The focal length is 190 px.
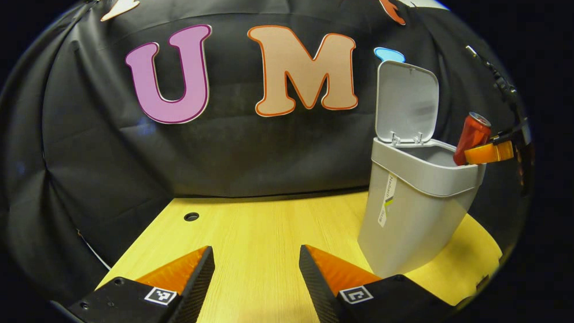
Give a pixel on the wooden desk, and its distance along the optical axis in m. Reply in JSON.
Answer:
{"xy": [258, 228], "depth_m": 0.451}

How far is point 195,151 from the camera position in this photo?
47.6 centimetres

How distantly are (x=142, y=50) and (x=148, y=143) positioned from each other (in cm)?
32.2

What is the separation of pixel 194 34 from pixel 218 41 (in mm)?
92

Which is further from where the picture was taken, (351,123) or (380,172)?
(351,123)

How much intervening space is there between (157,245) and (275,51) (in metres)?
0.66

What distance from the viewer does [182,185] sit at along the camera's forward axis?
1.720ft

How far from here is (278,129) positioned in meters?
0.50

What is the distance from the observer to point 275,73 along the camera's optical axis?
43.8 centimetres

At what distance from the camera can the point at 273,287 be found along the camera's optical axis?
0.885 ft

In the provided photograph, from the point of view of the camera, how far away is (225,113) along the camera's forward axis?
0.45 meters

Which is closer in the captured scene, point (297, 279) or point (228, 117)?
point (297, 279)

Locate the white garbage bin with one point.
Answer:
[416, 212]

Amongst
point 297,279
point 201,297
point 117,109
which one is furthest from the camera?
point 117,109

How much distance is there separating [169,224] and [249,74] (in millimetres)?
537

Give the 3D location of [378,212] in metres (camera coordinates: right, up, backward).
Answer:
(0.174, -0.104, -0.303)

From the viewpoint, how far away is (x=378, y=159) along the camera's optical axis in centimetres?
30.4

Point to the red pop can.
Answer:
[471, 138]

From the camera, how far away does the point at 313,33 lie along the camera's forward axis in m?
0.42

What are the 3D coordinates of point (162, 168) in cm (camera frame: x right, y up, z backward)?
(-37.8, -2.3, -47.5)
